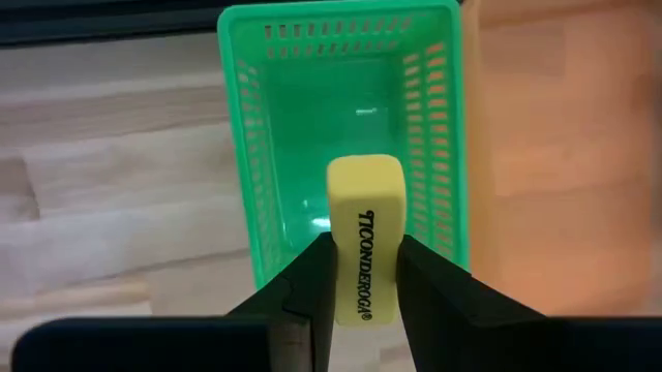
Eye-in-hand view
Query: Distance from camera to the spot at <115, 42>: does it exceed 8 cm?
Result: Yes.
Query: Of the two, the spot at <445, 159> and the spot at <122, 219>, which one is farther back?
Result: The spot at <122, 219>.
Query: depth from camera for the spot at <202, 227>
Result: 21.7 cm.
